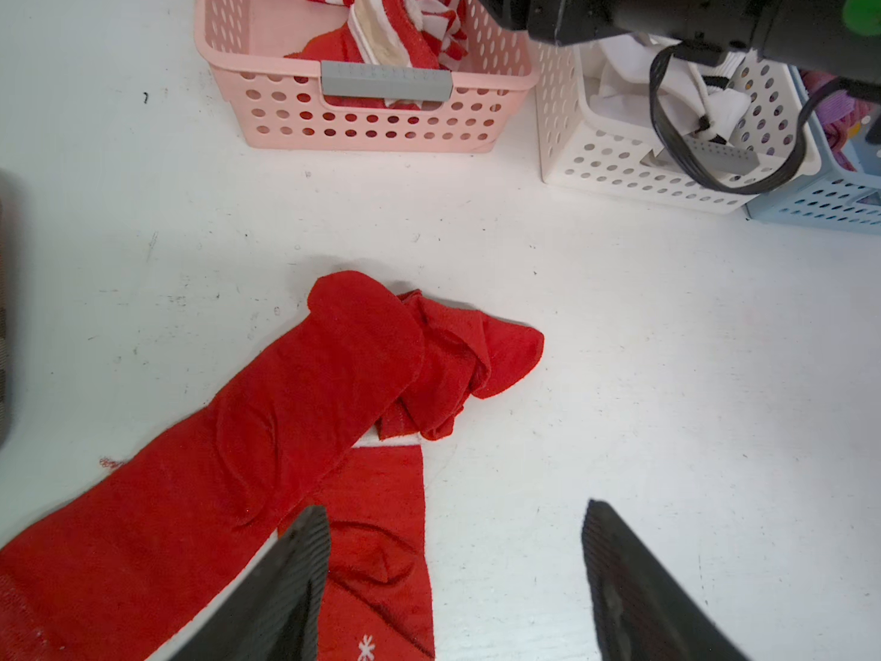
The vertical direction in the picture that takes the red sock at column 113, row 572 to the white basket at column 592, row 149 is up.
To place the pink basket at column 256, row 22 at the white basket at column 592, row 149, the robot would have to move it horizontally to the right in the image.
Sliding the pink basket at column 256, row 22 over to the white basket at column 592, row 149 would move it in the image in this vertical direction: down.
Which way the red sock at column 113, row 572 moves to reach the white basket at column 592, row 149, left or right in the image: right.
versus the pink basket at column 256, row 22, the red sock at column 113, row 572 in camera depth: closer
